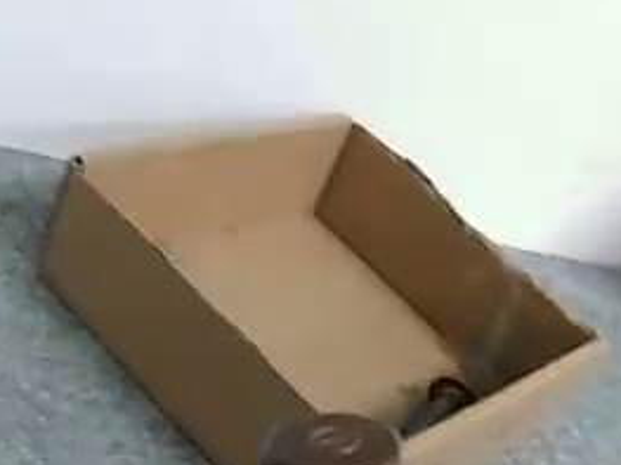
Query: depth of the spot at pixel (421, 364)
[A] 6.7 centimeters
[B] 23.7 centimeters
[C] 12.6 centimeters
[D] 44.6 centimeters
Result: D
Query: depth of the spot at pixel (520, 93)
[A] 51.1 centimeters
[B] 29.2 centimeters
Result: A
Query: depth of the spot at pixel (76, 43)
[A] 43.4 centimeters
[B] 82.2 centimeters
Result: A
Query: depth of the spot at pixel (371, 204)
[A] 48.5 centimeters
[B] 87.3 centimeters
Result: A
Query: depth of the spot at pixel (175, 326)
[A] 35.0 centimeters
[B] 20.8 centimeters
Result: A
